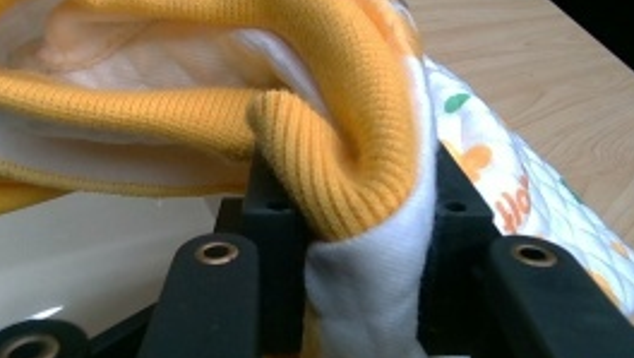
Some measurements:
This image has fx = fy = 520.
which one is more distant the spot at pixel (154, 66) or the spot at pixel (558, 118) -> the spot at pixel (558, 118)
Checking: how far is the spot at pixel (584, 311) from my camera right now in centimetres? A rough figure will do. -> 6 centimeters
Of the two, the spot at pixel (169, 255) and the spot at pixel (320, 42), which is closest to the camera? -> the spot at pixel (320, 42)
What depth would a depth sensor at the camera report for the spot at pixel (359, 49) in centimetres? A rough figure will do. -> 8 centimeters
